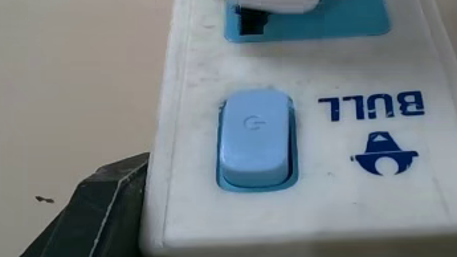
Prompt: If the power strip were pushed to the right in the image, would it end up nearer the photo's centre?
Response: no

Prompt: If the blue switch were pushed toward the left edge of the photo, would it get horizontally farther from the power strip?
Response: yes

